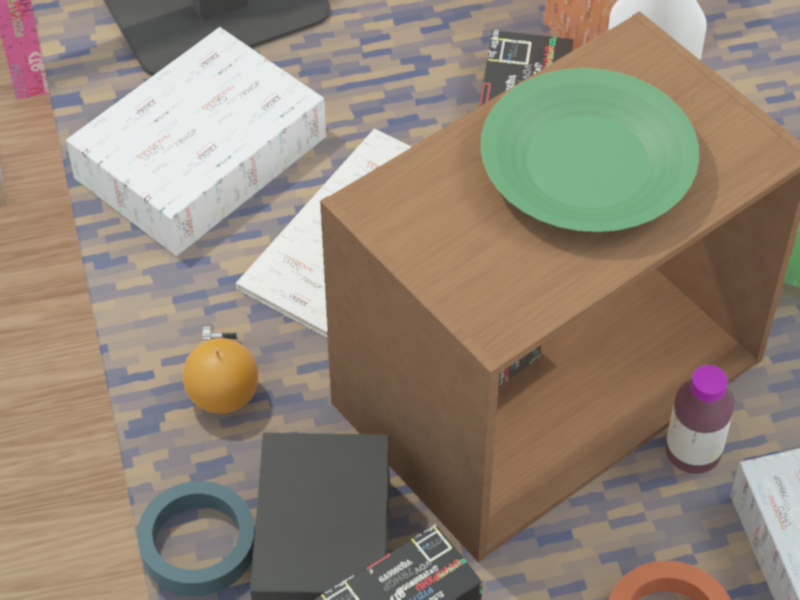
Point 256,451 to the box at 197,140, how far, in cm? Reply in plain English.
It comes to 34 cm.
distance from camera to the box at 197,140, in cm? Reply in plain English.
The box at 197,140 sits about 183 cm away.
Let me know the depth of the bolt at 219,335. Report lengths in cm. Reply in plain English.
Somewhere near 175 cm.
I need the actual distance from the bolt at 219,335 to point 102,224, not the on-screen one. Report lengths in cm. Reply in plain English.
Best guess: 19 cm.
